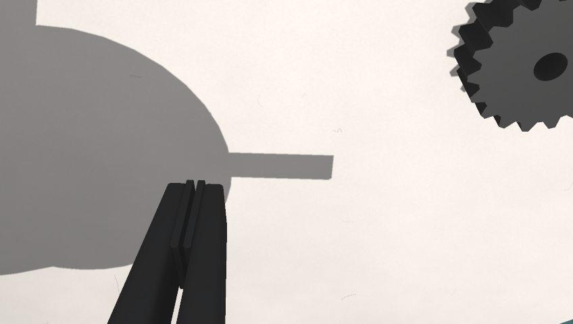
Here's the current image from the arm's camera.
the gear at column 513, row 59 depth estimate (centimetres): 12.6
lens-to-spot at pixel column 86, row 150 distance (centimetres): 17.1
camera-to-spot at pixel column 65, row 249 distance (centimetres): 20.7
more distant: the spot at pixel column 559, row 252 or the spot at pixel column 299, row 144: spot at pixel column 559, row 252
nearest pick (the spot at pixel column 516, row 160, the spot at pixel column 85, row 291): spot at pixel column 516, row 160
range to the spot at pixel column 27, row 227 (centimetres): 19.8
